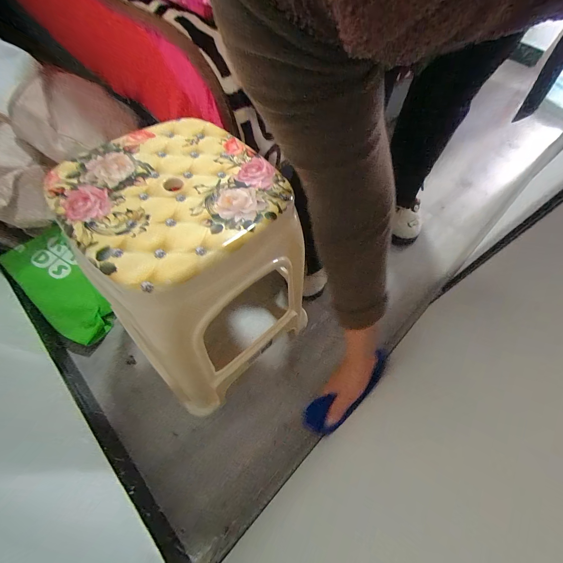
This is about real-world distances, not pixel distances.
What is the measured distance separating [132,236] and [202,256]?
8.9 cm

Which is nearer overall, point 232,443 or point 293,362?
point 232,443

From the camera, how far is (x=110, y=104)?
0.783 meters

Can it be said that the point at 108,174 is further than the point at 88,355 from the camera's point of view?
No

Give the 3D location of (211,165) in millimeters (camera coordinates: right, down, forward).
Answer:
(-101, -169, 391)

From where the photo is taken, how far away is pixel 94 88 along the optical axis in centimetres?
77.4

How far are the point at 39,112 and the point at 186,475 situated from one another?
88.3cm

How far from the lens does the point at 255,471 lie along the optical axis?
1.977 ft

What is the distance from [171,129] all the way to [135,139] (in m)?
0.056

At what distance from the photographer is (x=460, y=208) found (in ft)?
3.468

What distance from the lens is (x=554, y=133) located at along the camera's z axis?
1444mm

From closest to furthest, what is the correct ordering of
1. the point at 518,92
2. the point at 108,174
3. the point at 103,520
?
1. the point at 108,174
2. the point at 103,520
3. the point at 518,92

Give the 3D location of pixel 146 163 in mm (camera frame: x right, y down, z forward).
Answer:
(-190, -167, 379)

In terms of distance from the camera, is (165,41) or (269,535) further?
(165,41)

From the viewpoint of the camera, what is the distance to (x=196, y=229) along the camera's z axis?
1.074ft

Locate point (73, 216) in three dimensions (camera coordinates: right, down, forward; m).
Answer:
(-0.253, -0.079, 0.326)

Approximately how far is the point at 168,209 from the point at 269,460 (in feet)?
1.925

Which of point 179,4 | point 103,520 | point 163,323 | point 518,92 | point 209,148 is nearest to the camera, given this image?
point 163,323

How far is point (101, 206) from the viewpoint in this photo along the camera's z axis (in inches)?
13.24

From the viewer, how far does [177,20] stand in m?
0.471

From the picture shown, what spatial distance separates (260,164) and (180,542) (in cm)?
70.3

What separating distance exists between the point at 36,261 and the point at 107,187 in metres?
0.559

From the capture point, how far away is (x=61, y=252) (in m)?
0.741
